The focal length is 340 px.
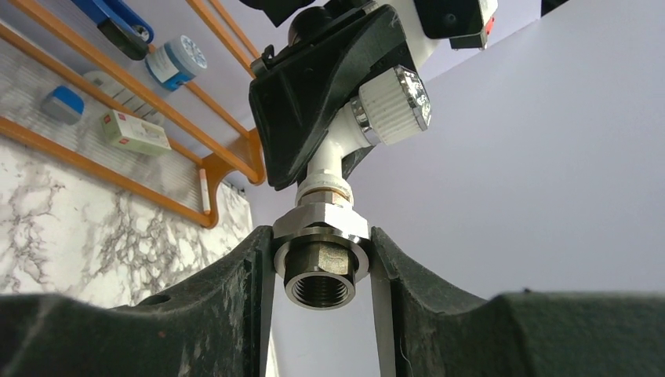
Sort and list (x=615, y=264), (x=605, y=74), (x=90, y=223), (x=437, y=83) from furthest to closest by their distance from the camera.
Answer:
(x=437, y=83) > (x=605, y=74) > (x=615, y=264) > (x=90, y=223)

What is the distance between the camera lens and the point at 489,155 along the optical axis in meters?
0.756

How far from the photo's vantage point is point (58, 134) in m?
0.503

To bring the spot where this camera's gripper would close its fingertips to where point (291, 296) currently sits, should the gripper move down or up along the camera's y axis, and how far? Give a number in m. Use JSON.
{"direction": "down", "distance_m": 0.021}

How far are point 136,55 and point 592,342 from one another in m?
0.593

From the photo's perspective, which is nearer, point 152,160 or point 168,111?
point 168,111

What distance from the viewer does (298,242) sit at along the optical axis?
12.5cm

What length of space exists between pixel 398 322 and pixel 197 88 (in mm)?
646

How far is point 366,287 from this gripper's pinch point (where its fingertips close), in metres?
0.636

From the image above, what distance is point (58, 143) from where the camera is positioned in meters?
0.496

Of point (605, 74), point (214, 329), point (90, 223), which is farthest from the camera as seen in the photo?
point (605, 74)

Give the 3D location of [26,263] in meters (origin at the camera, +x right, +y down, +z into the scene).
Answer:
(-0.355, 0.084, 0.388)

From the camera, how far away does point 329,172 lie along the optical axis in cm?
16.5

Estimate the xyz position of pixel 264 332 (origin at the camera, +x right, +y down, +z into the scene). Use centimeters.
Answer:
(-2.5, 5.0, 12.0)

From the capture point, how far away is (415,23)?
8.74 inches

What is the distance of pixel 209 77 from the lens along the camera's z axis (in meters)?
0.724

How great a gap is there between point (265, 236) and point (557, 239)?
66.9 centimetres

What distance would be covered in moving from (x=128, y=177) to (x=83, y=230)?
12.7cm

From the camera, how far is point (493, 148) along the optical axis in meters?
0.761

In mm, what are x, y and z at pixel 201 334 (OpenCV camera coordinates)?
(-26, 28, 65)

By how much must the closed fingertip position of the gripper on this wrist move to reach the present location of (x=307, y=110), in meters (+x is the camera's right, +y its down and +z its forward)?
(-0.010, -0.064, 0.041)

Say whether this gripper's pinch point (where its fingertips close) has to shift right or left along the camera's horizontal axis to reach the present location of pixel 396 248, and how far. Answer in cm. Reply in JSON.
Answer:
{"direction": "right", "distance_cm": 2.5}

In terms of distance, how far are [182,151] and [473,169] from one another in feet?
2.146

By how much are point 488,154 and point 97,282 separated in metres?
0.761

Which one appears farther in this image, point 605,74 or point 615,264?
point 605,74

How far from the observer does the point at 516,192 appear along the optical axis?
0.696 meters
